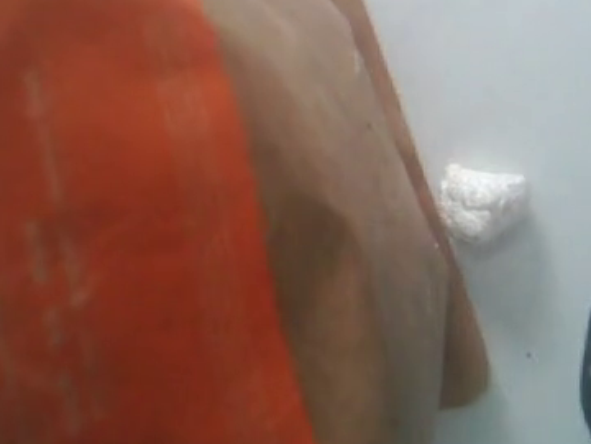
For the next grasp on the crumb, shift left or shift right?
right
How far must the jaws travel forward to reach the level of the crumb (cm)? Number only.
6.1
